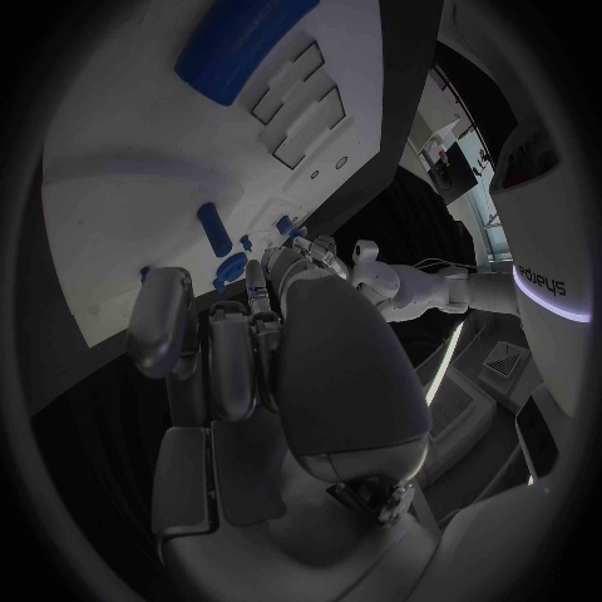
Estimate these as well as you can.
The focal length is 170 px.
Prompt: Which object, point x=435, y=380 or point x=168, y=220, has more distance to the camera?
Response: point x=435, y=380

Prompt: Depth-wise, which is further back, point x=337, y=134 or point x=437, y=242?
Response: point x=437, y=242

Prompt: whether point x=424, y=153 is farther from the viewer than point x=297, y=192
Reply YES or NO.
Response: YES

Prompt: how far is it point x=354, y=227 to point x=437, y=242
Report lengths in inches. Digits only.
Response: 32.5

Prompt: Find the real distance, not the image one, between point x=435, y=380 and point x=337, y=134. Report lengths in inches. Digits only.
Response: 112.1

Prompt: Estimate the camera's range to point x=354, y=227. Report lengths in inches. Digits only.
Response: 42.8

